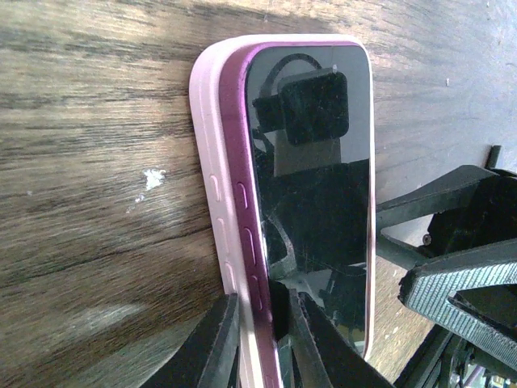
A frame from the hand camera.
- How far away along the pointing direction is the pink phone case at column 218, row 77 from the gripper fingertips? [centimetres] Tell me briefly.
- Close to 0.8 cm.
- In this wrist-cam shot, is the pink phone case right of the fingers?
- no
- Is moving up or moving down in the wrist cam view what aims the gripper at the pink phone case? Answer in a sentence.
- Go up.
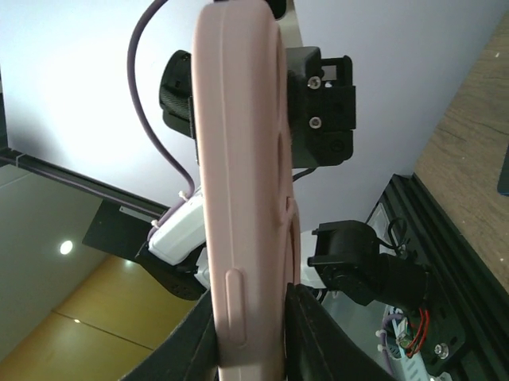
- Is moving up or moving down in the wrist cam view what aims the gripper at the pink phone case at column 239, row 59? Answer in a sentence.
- Go up.
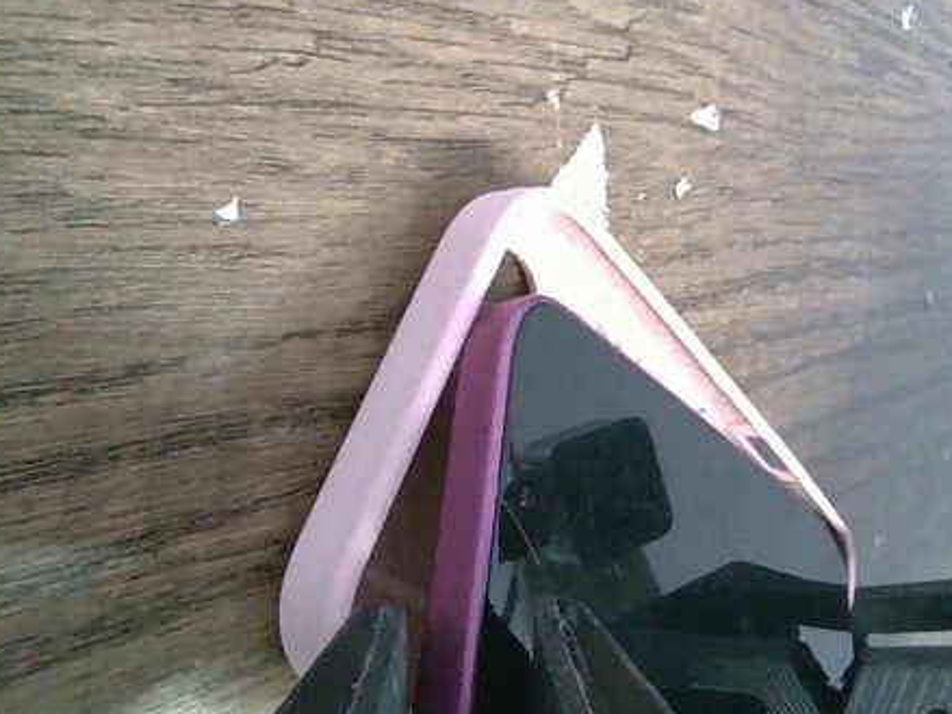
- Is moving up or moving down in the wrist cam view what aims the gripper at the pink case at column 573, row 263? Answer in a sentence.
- Go up.
